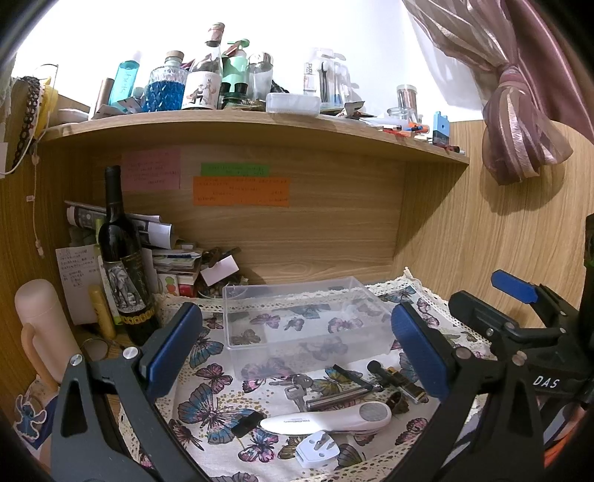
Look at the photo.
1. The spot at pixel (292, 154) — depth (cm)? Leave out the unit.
47.1
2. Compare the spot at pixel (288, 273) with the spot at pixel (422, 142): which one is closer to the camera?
spot at pixel (422, 142)
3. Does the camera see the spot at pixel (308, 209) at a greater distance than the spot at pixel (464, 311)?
yep
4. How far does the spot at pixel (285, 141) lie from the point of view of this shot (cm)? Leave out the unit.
38.3
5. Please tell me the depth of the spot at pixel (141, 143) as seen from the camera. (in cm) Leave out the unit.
32.8
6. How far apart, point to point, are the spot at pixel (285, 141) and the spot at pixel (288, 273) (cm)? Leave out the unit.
30.7
